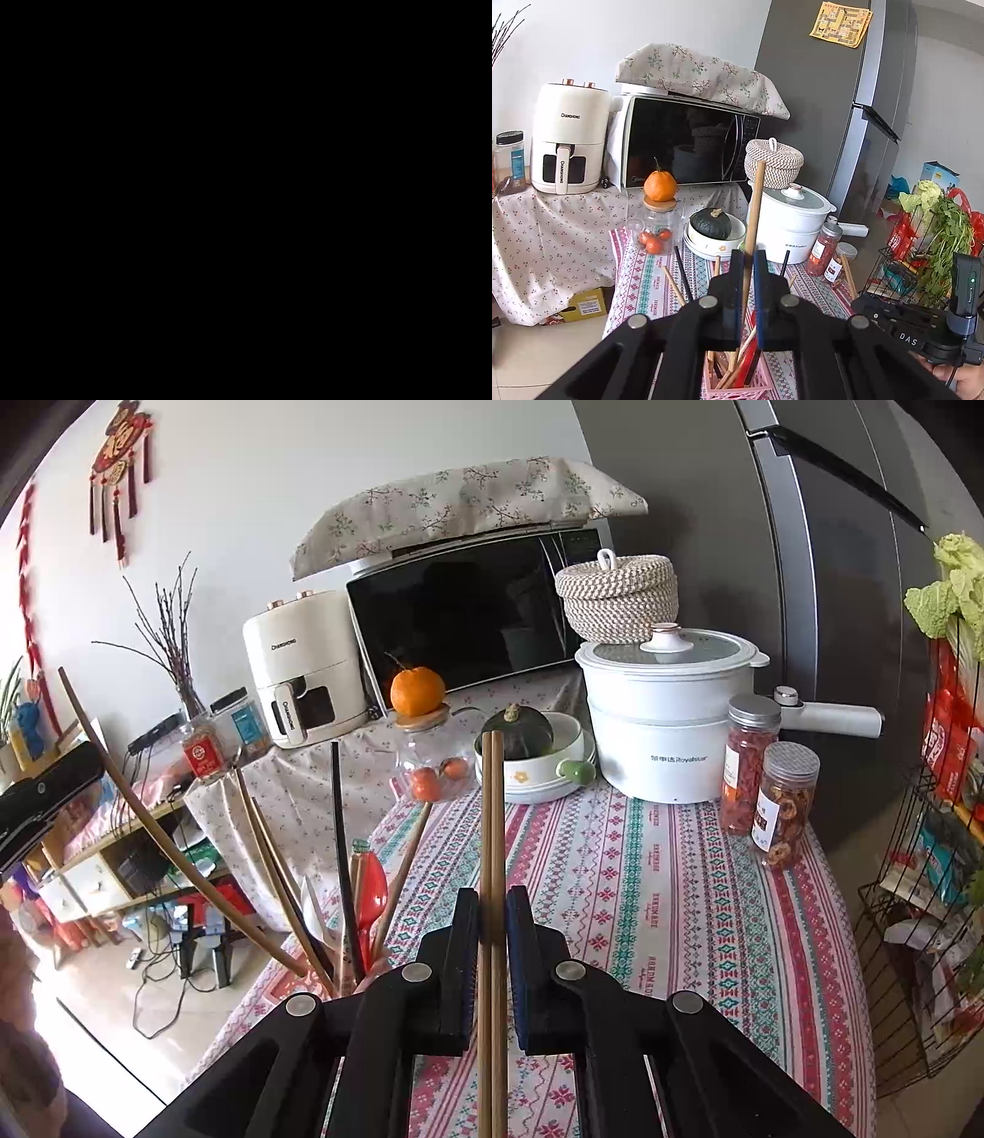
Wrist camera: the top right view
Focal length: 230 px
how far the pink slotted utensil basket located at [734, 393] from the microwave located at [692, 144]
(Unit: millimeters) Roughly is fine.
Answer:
604
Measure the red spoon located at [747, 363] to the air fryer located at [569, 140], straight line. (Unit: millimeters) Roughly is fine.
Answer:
597
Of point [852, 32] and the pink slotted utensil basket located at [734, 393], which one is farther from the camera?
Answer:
point [852, 32]
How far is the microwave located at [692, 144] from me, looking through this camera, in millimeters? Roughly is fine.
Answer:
642
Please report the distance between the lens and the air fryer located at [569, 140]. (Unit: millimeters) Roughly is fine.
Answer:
442
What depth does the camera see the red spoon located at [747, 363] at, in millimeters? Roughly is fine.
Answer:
239
